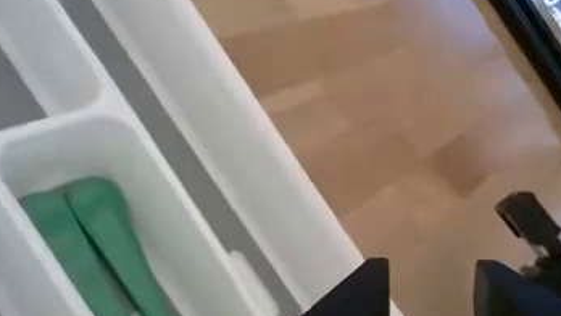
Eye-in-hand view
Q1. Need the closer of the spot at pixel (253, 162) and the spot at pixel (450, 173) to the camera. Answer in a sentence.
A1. Pretty sure it's the spot at pixel (253, 162).

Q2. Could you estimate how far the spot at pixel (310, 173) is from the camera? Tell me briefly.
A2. 13.6 in, roughly.

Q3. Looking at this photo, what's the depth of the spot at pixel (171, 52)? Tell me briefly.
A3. Estimated at 11.4 in.

